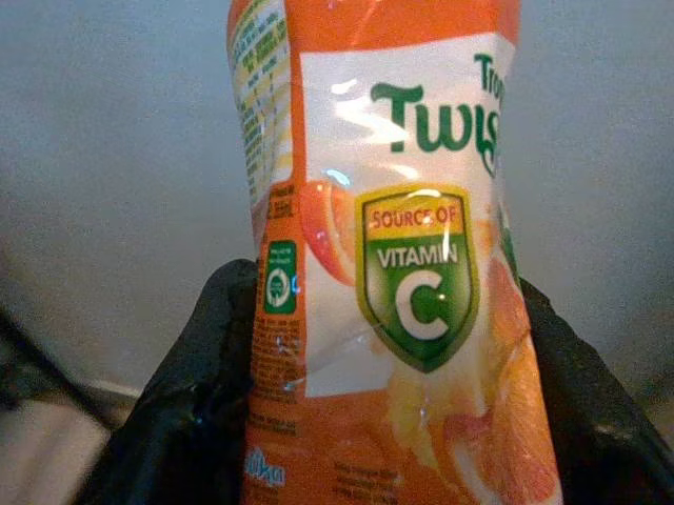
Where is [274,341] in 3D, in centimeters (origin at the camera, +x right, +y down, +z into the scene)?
(-0.9, 1.4, 6.4)

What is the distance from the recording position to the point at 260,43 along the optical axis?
0.071m

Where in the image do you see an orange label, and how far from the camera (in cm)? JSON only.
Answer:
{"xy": [400, 274], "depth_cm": 6.1}

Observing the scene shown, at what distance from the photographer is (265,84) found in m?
0.070

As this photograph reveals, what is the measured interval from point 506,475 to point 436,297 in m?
0.026

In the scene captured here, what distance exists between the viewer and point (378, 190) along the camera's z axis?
6.2 centimetres

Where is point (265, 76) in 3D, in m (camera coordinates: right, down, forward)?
(-0.012, -0.028, 0.070)

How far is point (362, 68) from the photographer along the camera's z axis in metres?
0.064

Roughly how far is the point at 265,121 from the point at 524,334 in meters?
0.053

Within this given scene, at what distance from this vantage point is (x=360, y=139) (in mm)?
63

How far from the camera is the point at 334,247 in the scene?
6.2cm

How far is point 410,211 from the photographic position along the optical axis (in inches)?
2.41

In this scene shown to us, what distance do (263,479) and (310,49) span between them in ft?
0.209

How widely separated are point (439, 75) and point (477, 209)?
21 millimetres

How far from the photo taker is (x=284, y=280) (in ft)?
0.211
